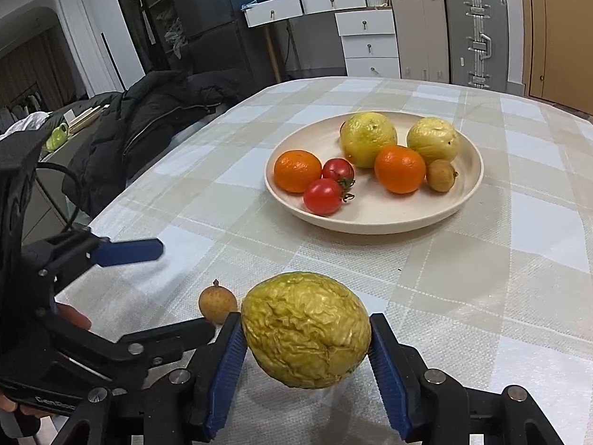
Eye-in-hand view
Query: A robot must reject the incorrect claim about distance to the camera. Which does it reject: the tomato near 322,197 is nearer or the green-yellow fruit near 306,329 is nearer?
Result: the tomato is nearer
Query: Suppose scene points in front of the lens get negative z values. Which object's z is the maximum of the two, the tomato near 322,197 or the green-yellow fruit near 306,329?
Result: the green-yellow fruit
